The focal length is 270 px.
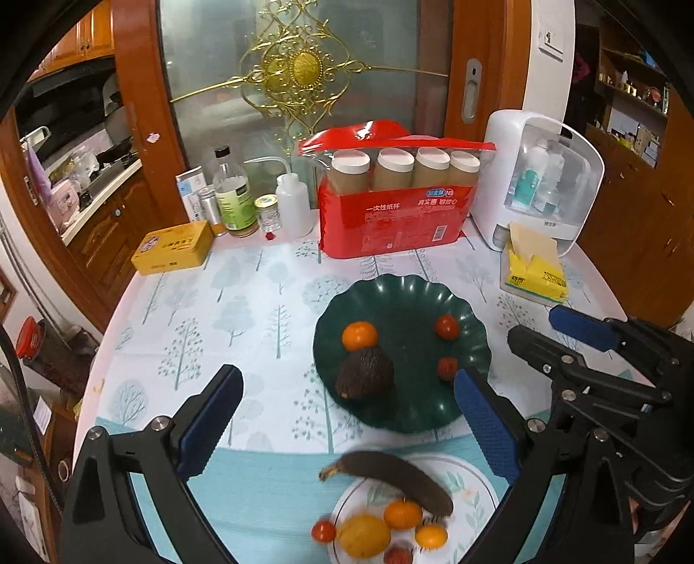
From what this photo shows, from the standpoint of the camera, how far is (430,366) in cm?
33.7

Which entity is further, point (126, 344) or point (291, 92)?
point (291, 92)

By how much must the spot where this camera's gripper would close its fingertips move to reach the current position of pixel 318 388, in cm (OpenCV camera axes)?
(-3.4, 8.6, 19.8)

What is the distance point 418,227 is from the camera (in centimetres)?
44.8

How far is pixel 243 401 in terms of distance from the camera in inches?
12.32

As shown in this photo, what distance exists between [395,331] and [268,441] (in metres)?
0.227

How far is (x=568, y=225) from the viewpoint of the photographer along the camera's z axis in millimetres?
394

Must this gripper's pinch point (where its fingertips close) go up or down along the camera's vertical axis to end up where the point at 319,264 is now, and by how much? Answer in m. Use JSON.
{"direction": "up", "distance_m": 0.087}

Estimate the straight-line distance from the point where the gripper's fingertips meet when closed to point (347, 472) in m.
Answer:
0.191

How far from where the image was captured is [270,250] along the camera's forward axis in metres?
0.509

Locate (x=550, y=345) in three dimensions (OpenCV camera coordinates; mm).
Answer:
(109, 27, 110)

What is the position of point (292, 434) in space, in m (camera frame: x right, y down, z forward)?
(-0.063, 0.169, 0.288)

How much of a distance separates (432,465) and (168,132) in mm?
761

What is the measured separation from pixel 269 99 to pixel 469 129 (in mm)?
443

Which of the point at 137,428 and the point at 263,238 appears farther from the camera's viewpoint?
the point at 263,238

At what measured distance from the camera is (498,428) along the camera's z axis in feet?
0.227

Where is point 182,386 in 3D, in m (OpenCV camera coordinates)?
(-0.239, 0.135, 0.321)

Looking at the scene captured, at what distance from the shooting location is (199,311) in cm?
41.1

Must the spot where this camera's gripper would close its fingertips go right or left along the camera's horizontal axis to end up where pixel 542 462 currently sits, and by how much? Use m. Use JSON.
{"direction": "right", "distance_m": 0.055}

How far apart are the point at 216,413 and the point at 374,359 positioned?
0.224m

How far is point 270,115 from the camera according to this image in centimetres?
46.0

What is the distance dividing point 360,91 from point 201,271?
1.614 feet

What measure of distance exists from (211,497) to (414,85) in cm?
79.8

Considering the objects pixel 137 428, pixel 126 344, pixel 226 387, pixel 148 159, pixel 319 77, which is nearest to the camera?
pixel 226 387

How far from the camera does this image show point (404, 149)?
1.171ft

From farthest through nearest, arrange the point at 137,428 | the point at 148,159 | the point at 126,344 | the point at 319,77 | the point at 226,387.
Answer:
1. the point at 148,159
2. the point at 319,77
3. the point at 126,344
4. the point at 137,428
5. the point at 226,387

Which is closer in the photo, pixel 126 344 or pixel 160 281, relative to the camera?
pixel 126 344
